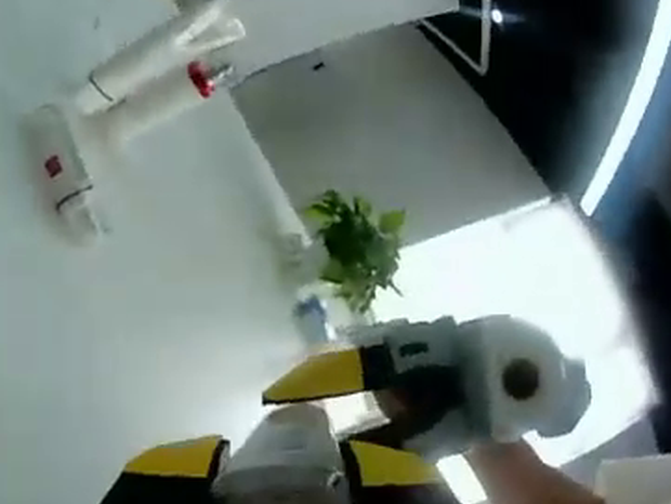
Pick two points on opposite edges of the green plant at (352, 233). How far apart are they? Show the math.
Actual span ≈ 32.1 cm
Edges: (345, 300), (357, 195)
Span in the image = √((357 − 345)² + (300 − 195)²) = 106 px
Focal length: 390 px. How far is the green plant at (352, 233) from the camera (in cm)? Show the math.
Distance = focal length × actual span ÷ span in the image = 390 × 32.1 ÷ 106 = 118.1 cm
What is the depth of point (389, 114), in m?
3.014
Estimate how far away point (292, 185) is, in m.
2.998
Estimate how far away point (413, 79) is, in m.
3.099
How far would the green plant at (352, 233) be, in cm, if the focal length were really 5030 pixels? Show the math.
Distance = focal length × actual span ÷ span in the image = 5030 × 32.1 ÷ 106 = 1523.2 cm
